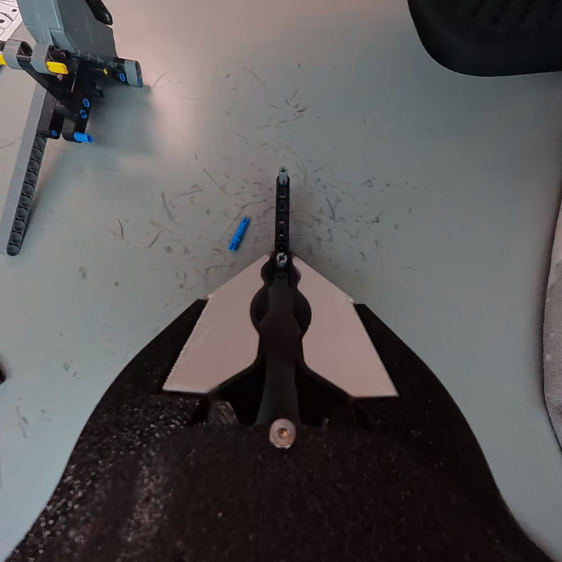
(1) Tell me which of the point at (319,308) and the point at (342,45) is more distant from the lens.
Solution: Comparing the point at (342,45) and the point at (319,308), the more distant object is the point at (342,45).
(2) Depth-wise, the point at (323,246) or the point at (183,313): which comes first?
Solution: In the depth comparison of the point at (323,246) and the point at (183,313), the closer one is the point at (183,313).
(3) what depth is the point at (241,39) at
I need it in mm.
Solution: In this image, the depth of the point at (241,39) is roughly 194 millimeters.
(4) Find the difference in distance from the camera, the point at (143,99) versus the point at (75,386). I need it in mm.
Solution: The point at (143,99) is more remote from the camera than the point at (75,386) by 44 millimeters.
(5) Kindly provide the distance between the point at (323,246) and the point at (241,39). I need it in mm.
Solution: The 3D distance between the point at (323,246) and the point at (241,39) comes to 189 millimeters.
